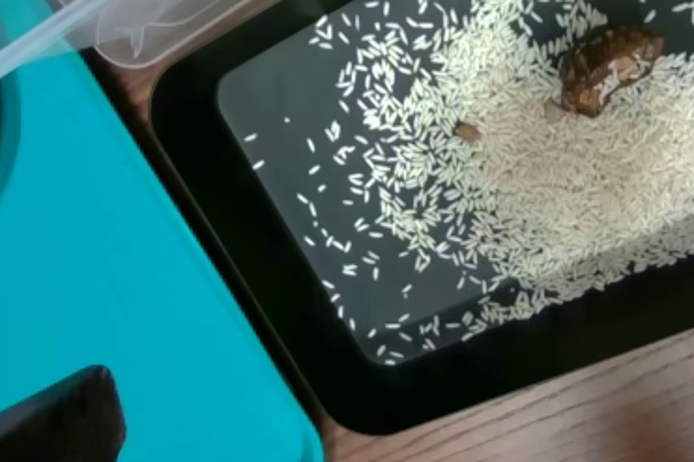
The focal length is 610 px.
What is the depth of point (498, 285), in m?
0.288
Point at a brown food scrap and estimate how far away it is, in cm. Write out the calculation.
Pixel: (620, 49)
Endpoints: (560, 100), (646, 30)
Apparent span = sqrt((646 - 560)**2 + (100 - 30)**2) = 111 px
Actual span ~ 4.0 cm
Depth = focal length * actual span / apparent span = 610 * 4.0 / 111 = 22.0 cm
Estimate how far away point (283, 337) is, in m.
0.270
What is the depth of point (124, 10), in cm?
20.1
